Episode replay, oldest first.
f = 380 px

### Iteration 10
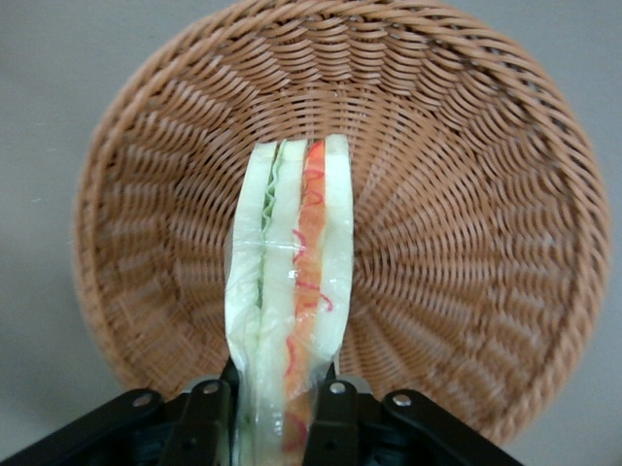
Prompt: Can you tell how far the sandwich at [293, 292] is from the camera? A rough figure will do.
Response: The sandwich at [293, 292] is at a depth of 14 cm.


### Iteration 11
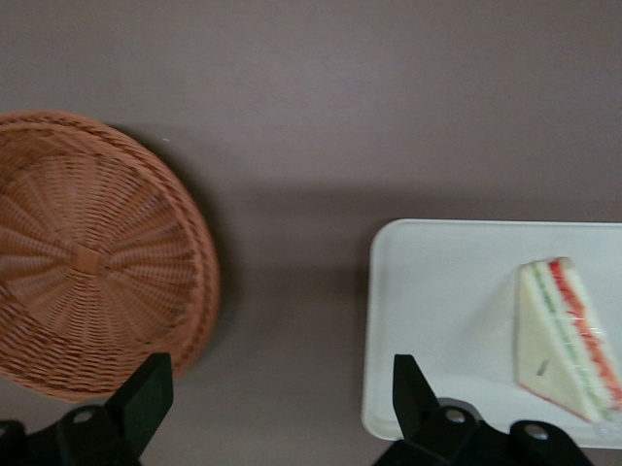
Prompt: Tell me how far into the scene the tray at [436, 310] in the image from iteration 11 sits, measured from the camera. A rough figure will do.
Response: Relative to the camera, the tray at [436, 310] in the image from iteration 11 sits at a depth of 40 cm.

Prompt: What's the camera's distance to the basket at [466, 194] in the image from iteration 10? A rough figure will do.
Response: From the lens, the basket at [466, 194] in the image from iteration 10 is about 23 cm away.


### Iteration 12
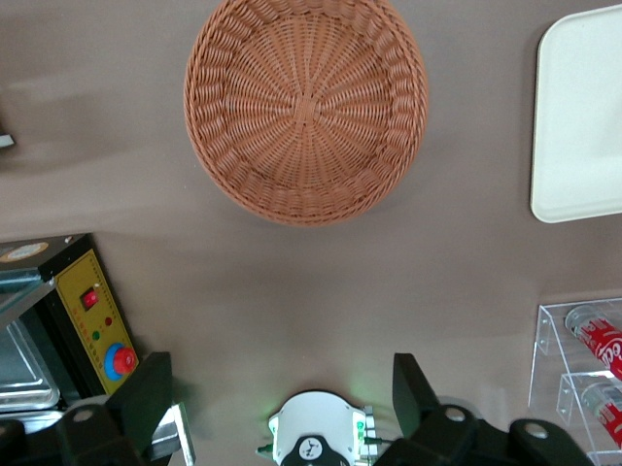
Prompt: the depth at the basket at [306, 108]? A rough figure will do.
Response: The estimated depth of the basket at [306, 108] from the camera is 49 cm.

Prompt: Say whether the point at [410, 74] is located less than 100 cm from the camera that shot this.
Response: Yes

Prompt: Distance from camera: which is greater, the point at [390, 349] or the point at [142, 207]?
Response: Checking the point at [390, 349] against the point at [142, 207], the farther from the camera turns out to be the point at [390, 349].

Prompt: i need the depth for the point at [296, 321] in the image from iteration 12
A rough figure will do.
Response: From where the picture was taken, the point at [296, 321] in the image from iteration 12 is about 64 cm away.

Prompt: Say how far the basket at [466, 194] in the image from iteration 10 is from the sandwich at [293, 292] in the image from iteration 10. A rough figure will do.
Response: The basket at [466, 194] in the image from iteration 10 and the sandwich at [293, 292] in the image from iteration 10 are 14 cm apart.

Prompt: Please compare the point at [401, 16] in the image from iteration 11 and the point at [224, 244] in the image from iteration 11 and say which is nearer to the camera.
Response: Comparing the point at [401, 16] in the image from iteration 11 and the point at [224, 244] in the image from iteration 11, the smaller distance from the camera belongs to the point at [401, 16] in the image from iteration 11.

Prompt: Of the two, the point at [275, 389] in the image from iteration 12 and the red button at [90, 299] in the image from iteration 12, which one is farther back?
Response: Checking the point at [275, 389] in the image from iteration 12 against the red button at [90, 299] in the image from iteration 12, the farther from the camera turns out to be the point at [275, 389] in the image from iteration 12.

